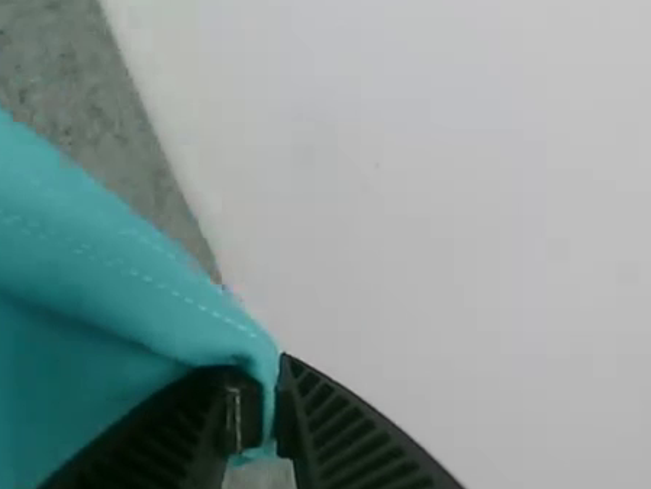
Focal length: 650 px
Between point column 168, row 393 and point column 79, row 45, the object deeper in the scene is point column 79, row 45.
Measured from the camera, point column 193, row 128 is sixteen inches away.
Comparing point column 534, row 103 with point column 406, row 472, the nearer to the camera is point column 406, row 472.
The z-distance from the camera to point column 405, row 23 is thirteen inches.
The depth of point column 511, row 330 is sixteen inches.
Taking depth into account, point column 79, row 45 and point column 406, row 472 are thirteen inches apart.
